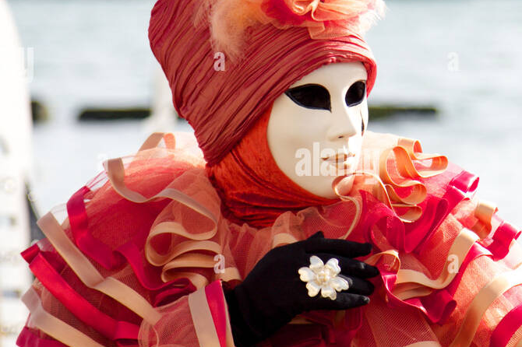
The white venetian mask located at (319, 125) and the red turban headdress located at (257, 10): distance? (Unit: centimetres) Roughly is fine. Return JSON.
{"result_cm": 17}

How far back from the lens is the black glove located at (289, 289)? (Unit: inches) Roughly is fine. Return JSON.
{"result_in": 99}

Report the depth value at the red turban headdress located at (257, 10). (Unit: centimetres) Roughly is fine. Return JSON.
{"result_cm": 260}

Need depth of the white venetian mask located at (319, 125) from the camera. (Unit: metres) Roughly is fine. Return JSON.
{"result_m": 2.62}

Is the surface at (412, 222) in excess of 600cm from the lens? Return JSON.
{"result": false}

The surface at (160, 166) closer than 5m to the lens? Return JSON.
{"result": true}

